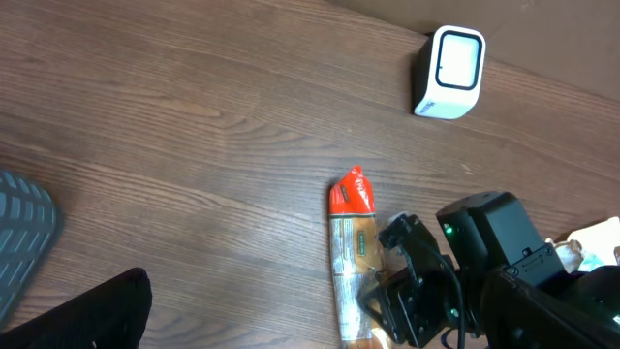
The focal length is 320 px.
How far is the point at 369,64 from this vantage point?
535 millimetres

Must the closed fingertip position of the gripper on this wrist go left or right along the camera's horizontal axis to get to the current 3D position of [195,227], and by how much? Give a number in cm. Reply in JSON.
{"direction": "left", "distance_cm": 15.6}

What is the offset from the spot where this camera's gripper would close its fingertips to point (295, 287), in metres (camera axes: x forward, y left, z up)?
(0.337, 0.021, -0.120)

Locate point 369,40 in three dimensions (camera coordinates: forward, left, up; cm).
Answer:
(54.6, -10.0, 23.5)

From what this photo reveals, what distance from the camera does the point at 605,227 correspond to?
533 millimetres

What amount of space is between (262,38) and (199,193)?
26.8 centimetres

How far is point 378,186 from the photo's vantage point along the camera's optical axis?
1.605 ft

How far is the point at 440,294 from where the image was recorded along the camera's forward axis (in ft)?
0.989

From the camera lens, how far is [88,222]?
1.316 ft

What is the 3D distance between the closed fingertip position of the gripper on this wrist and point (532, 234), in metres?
0.236

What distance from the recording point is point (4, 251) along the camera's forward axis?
11.74 inches

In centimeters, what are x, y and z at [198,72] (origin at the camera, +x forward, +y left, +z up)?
(47.4, 17.2, 15.6)

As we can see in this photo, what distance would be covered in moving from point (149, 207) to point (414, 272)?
1.117 ft

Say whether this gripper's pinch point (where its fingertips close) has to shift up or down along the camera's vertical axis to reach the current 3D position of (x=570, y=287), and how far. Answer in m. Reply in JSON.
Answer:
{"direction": "down", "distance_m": 0.051}

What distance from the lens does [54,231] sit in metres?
0.381

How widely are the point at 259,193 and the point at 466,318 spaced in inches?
11.52

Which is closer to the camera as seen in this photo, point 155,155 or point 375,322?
point 375,322

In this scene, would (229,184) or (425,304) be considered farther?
(229,184)

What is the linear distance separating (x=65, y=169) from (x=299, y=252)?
1.084 ft

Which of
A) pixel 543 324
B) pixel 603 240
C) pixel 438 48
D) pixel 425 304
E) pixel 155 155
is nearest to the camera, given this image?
pixel 543 324

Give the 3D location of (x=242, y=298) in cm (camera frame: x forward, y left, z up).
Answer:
(41.6, 9.2, -16.2)

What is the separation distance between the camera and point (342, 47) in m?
0.532

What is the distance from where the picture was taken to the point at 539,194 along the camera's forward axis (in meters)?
0.545

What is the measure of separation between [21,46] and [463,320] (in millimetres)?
640

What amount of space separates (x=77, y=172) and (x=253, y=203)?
233 mm

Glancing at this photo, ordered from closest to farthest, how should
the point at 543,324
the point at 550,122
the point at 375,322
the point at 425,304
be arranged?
the point at 543,324 < the point at 425,304 < the point at 375,322 < the point at 550,122

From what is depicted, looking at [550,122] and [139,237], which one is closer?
[139,237]
